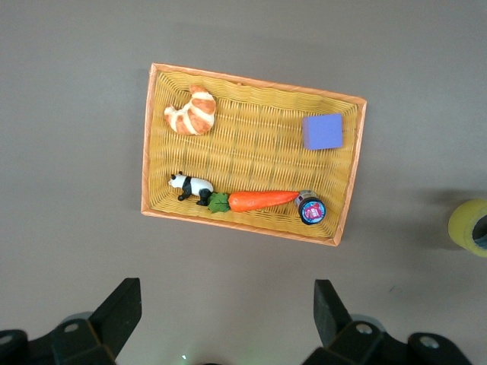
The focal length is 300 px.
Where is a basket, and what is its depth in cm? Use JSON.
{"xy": [253, 151], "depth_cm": 60.7}
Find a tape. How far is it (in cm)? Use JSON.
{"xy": [467, 224], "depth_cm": 57.0}
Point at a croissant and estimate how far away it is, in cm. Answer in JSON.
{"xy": [193, 119], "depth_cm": 55.0}
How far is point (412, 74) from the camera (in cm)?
57.6
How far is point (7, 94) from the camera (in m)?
0.599
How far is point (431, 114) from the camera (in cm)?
58.9
